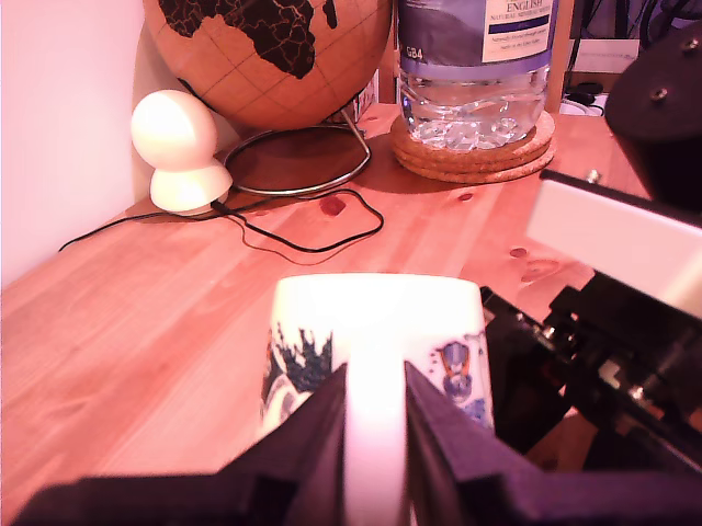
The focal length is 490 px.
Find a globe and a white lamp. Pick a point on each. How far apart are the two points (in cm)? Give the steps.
Globe: pixel (276, 65), depth ~ 44.9 cm
White lamp: pixel (173, 130), depth ~ 47.5 cm
Offset in the image plane ~ 11.5 cm
Depth offset = 47.5 - 44.9 = 2.6 cm
Straight-line distance = sqrt(offset in the image plane**2 + depth offset**2) = sqrt(11.5**2 + 2.6**2) = 11.8 cm
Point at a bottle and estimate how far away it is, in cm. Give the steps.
Pixel: (474, 55)
Opposite edges: (400, 75), (547, 75)
Size in the image = 547 - 400 = 147 px
Actual size ~ 14.6 cm
Distance = focal length * actual size / size in the image = 490 * 14.6 / 147 = 48.7 cm
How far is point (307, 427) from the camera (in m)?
0.10
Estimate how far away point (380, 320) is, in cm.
14.3
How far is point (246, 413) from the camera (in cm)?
31.4
